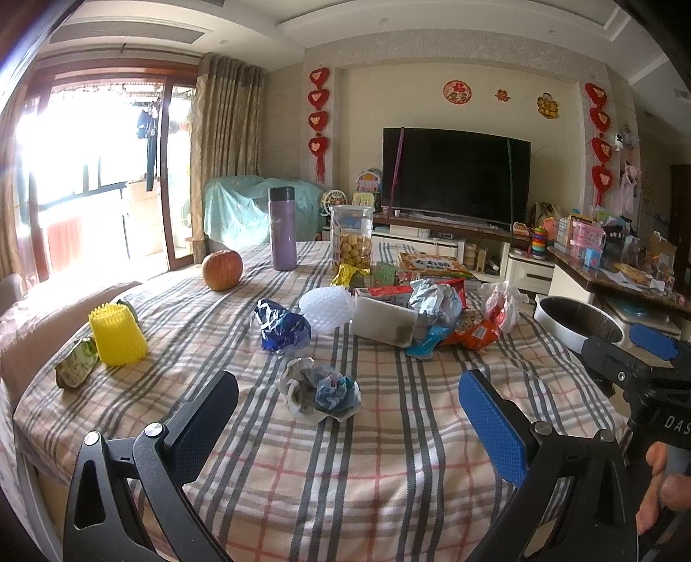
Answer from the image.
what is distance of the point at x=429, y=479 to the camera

16.6 centimeters.

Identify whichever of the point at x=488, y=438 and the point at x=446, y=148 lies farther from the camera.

The point at x=446, y=148.

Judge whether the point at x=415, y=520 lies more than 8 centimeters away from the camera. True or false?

True.

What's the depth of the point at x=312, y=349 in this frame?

33.6 centimeters.

